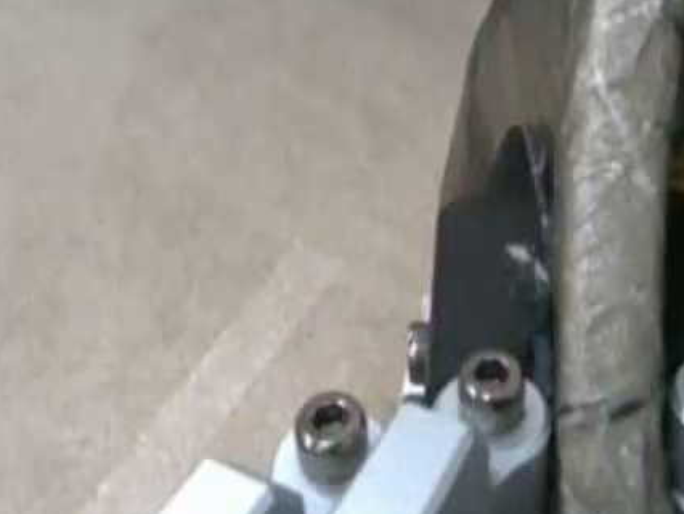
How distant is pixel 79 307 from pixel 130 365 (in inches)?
2.62

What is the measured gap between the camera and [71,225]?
2.247ft

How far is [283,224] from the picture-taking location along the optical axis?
66.0 cm

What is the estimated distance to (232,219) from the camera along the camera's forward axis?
26.31 inches

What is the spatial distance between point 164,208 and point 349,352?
0.199m

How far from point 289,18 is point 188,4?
11.1 cm

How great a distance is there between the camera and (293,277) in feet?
2.061

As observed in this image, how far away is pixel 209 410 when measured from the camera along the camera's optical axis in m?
0.570

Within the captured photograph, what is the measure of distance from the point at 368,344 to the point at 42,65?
425mm

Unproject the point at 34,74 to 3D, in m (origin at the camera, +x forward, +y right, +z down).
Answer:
(0.800, -0.291, -0.132)

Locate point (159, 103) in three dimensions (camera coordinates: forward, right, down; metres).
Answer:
(0.759, -0.166, -0.107)

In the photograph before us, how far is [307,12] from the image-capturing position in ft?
2.685

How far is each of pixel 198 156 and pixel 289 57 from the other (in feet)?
0.420

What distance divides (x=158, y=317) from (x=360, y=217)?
166 millimetres

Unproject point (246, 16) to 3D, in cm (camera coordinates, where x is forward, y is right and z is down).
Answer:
(82.0, -9.5, -18.4)

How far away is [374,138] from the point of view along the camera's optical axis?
0.706 m

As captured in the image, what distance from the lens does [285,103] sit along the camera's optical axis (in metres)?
0.742

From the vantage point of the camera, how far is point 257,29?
2.652 feet
